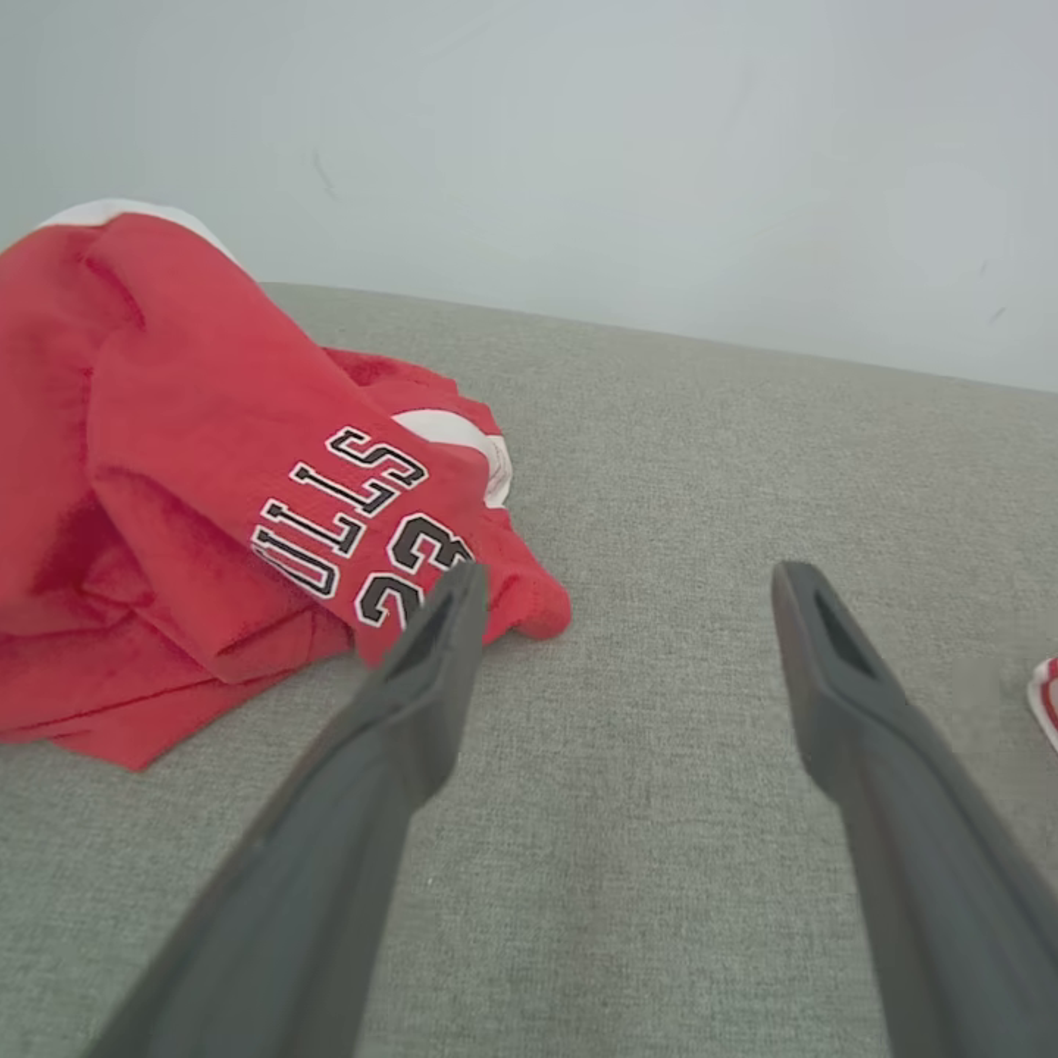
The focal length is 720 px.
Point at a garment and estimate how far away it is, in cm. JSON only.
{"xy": [169, 494], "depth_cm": 18.2}
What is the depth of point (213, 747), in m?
0.20
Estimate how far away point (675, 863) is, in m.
0.19
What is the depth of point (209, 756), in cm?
19.9
